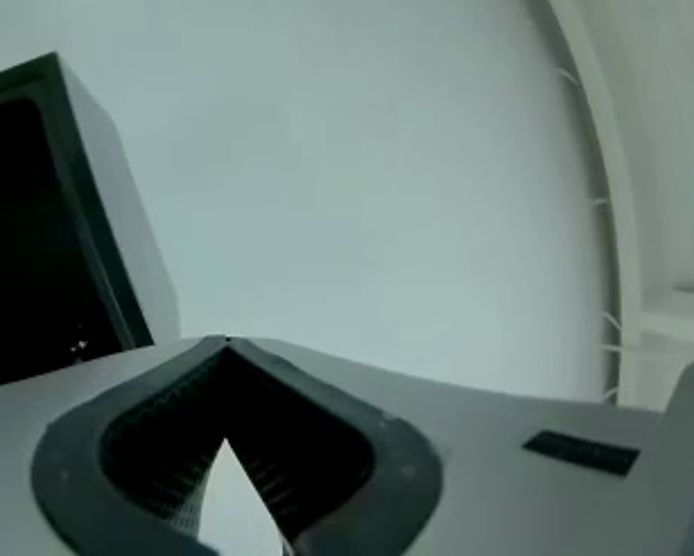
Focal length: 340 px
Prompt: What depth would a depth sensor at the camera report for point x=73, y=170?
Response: approx. 7.8 inches

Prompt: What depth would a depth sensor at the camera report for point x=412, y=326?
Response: approx. 39.0 inches

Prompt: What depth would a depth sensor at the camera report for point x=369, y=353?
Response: approx. 37.5 inches

